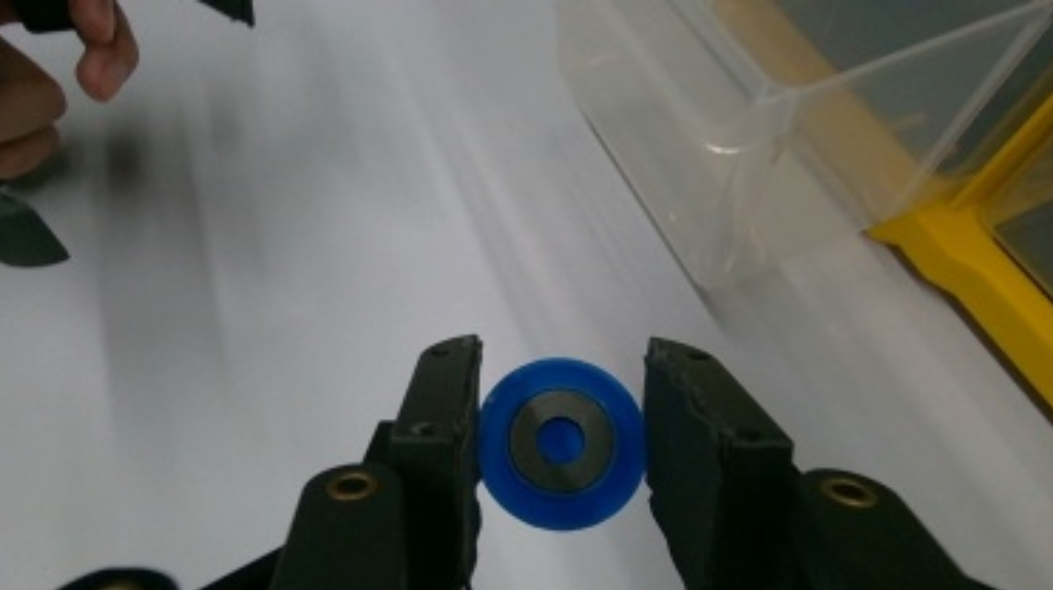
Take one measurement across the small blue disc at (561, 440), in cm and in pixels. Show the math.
Real size ≈ 2.4 cm
Edge pixels: (561, 358), (561, 529)
Size in the image = 529 - 358 = 171 px
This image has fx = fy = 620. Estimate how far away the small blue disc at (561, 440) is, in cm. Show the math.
Depth = focal length * real size / size in the image = 620 * 2.4 / 171 = 8.7 cm
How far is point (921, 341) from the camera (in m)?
0.207
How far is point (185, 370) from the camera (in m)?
0.218
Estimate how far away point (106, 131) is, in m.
0.274
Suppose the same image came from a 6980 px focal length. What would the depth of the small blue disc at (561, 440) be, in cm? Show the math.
Depth = focal length * real size / size in the image = 6980 * 2.4 / 171 = 98.0 cm
